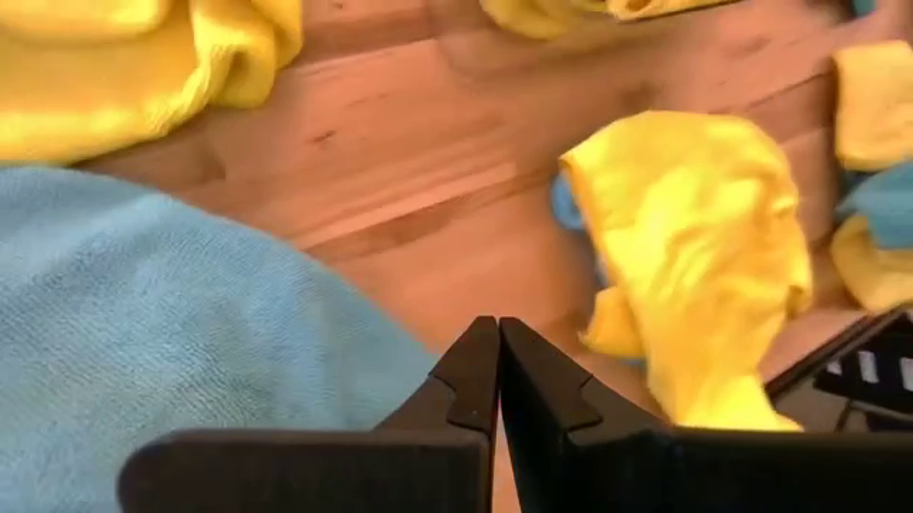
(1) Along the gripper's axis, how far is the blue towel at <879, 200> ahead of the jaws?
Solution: 10.2 inches
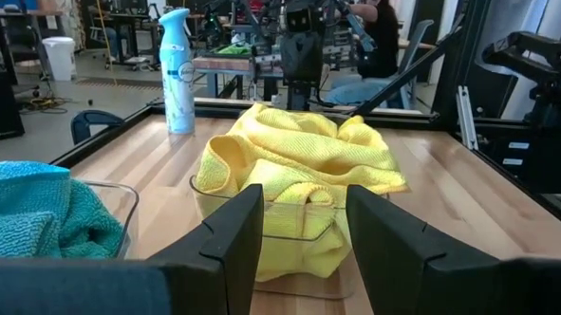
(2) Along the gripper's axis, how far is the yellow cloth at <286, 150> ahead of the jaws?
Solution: 5.9 inches
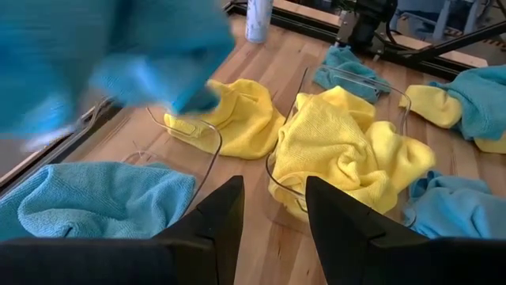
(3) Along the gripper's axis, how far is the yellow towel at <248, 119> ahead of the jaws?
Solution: 13.7 inches
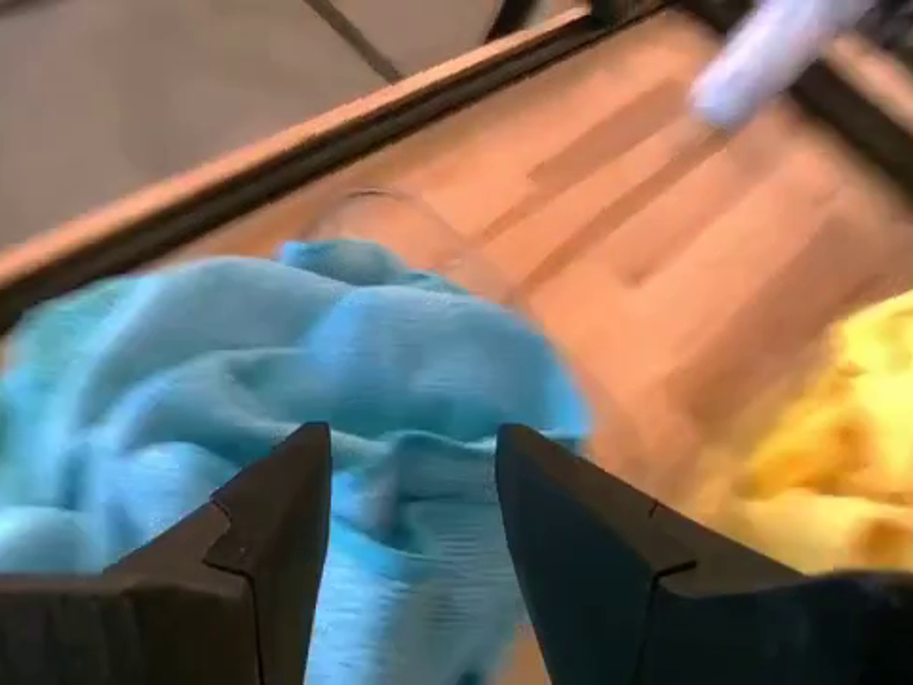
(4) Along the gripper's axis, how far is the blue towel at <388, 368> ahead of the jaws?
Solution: 4.2 inches
